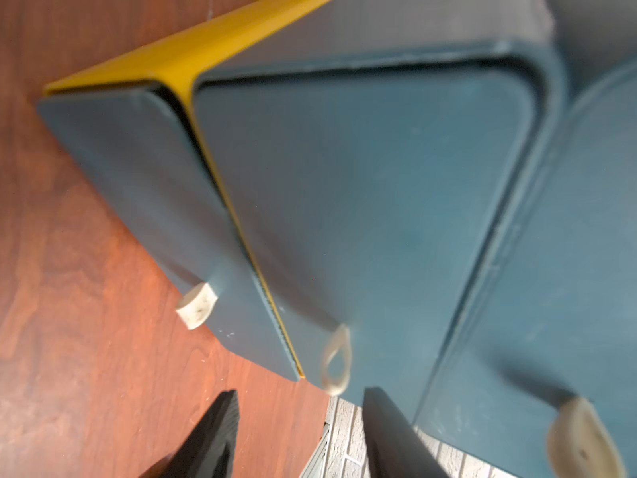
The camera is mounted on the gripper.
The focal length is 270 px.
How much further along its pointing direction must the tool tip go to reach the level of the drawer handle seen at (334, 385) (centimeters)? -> 1.0
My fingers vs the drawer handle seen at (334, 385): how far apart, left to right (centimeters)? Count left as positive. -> -1.2
